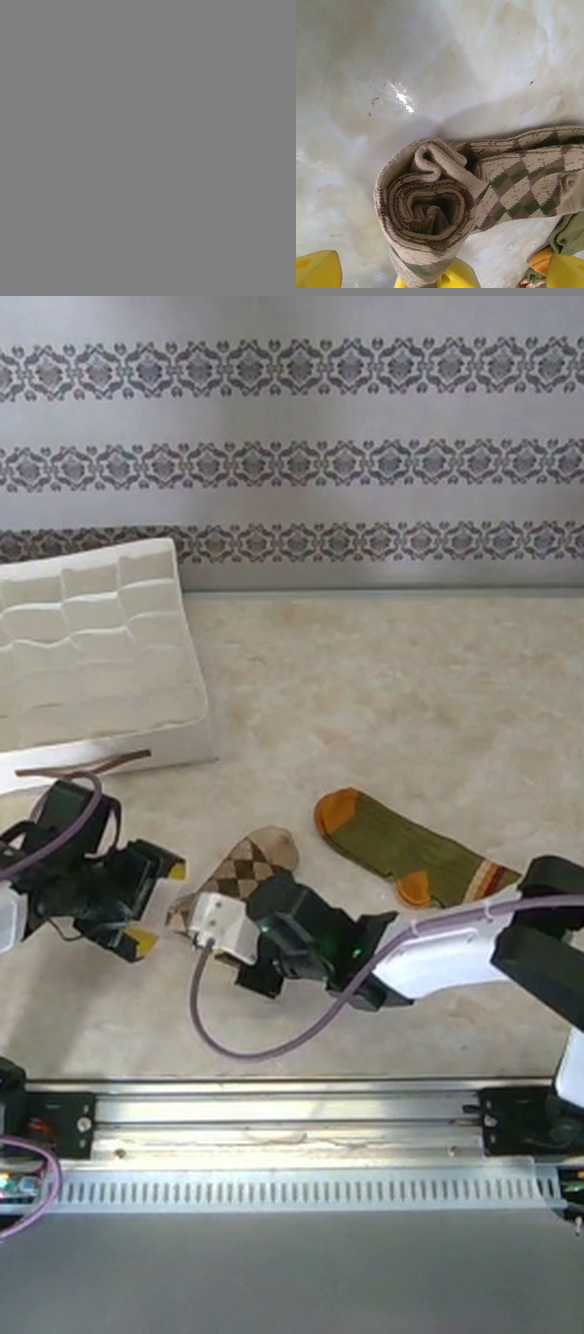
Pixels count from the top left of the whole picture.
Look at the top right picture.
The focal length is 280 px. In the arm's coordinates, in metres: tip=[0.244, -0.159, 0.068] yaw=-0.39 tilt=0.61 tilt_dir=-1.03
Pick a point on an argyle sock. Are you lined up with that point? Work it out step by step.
Argyle sock: pixel (531, 180)
Spot straight below the gripper: (400, 190)
Error right in the picture ≈ 0.088 m
Error up in the picture ≈ -0.047 m, ignoring height (the point only appears above the landing spot because of the viewpoint)
Picture right, in the arm's axes = (cos(yaw), sin(yaw)) = (cos(-0.39), sin(-0.39)) = (0.925, -0.380)
Picture up, in the arm's axes = (-sin(yaw), cos(yaw)) = (0.380, 0.925)
Move = error right × picture right + error up × picture up = 0.088 × (0.925, -0.380) + (-0.047) × (0.380, 0.925) = (0.064, -0.077) m
Target = tip + move = (0.244, -0.159) + (0.064, -0.077) = (0.308, -0.236) m
Length of the move = √(0.064² + (-0.077)²) = 0.100 m
Lined up (within 0.02 m)? 0.100 ≥ 0.02, so no
